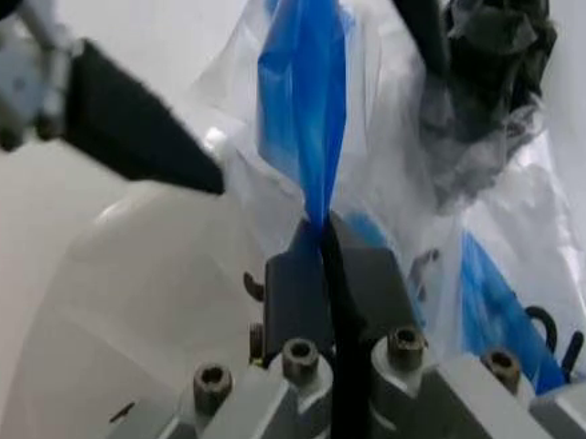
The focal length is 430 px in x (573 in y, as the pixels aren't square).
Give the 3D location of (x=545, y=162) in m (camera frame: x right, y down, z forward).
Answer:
(0.158, -0.027, 0.278)

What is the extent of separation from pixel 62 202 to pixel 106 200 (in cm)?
5.1

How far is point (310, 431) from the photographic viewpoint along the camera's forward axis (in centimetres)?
8.4

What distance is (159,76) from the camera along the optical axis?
1.259 ft

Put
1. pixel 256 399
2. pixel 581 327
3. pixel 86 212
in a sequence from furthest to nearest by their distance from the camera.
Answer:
pixel 86 212, pixel 581 327, pixel 256 399

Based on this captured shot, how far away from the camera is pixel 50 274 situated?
1.360 feet

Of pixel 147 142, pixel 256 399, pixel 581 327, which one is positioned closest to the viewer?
pixel 256 399

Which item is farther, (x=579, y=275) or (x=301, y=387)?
(x=579, y=275)

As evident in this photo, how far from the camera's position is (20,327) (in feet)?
1.390

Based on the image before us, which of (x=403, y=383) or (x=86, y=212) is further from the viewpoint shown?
(x=86, y=212)

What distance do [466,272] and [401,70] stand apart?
0.363ft

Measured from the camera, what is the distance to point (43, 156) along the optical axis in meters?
0.417

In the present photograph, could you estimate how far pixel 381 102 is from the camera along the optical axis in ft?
0.990

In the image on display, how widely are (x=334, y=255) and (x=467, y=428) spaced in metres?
0.057

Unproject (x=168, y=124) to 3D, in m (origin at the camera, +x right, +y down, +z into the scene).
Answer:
(-0.045, -0.026, 0.155)

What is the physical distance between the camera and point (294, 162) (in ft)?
0.422

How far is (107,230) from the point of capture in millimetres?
395

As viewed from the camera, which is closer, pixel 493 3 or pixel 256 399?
pixel 256 399

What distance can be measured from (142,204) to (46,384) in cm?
17.6

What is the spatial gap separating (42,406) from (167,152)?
367mm

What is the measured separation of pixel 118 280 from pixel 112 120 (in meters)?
0.278

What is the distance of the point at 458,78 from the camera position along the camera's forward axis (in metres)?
0.289

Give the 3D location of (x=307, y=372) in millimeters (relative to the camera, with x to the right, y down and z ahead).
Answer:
(3, 23, 85)
